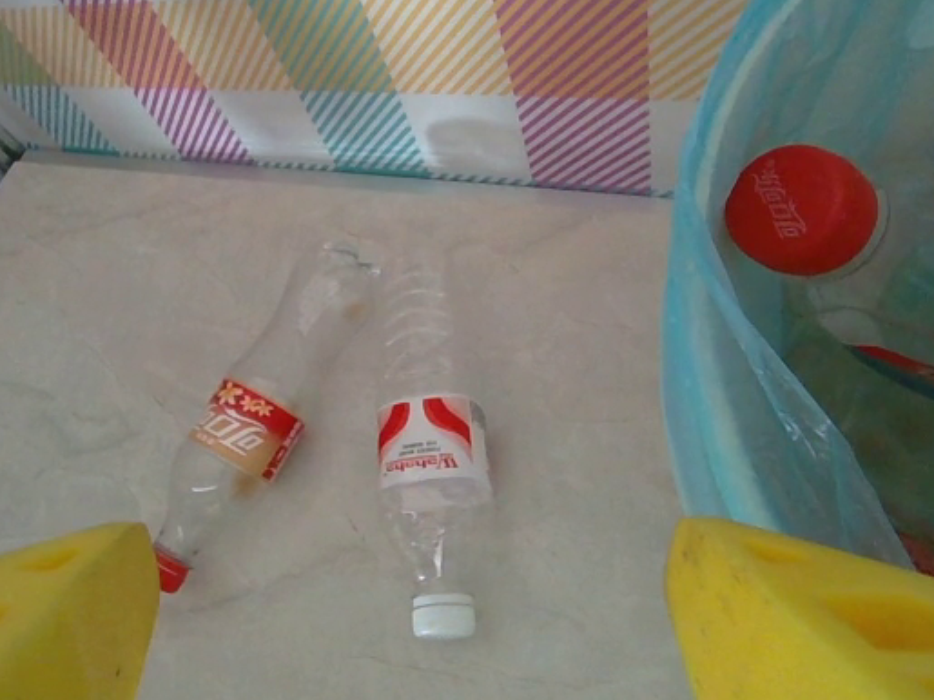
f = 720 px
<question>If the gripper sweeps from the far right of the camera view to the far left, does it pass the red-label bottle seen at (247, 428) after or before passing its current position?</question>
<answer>after</answer>
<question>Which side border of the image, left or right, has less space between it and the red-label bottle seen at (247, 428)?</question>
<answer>left</answer>
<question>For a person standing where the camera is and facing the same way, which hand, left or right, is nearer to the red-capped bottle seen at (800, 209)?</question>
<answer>right</answer>
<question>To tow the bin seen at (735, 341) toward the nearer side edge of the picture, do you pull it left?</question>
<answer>no</answer>
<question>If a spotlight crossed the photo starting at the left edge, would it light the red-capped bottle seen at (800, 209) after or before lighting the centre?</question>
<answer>after</answer>
